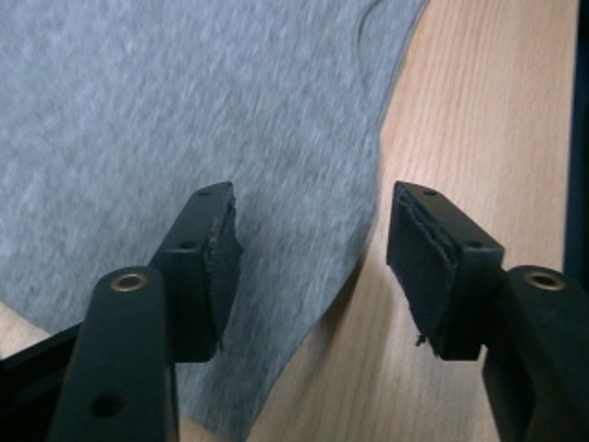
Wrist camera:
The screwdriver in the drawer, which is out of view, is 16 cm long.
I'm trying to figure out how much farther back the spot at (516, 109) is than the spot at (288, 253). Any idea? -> about 3.0 cm
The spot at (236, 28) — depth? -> about 13.9 cm
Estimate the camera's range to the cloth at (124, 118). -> about 12.5 cm
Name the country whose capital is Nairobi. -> Nairobi is the capital of Kenya.
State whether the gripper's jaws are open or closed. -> Open
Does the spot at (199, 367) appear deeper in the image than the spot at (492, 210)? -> no
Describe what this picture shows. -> A dark two-fingered gripper is held open above a grey cloth lying on a light wood-grain surface.
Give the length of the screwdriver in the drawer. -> The screwdriver in the drawer is 16 cm long.
